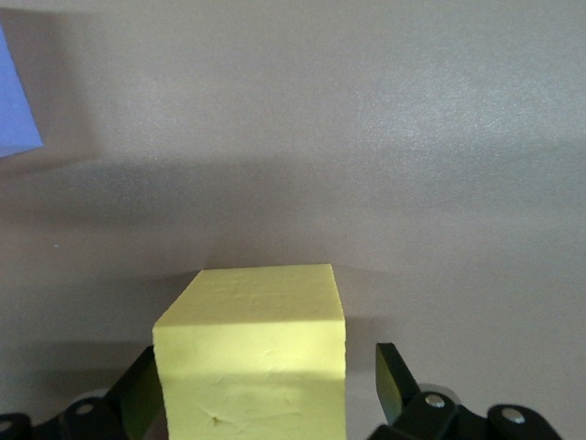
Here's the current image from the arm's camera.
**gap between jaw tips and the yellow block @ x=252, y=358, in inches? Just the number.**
2.2

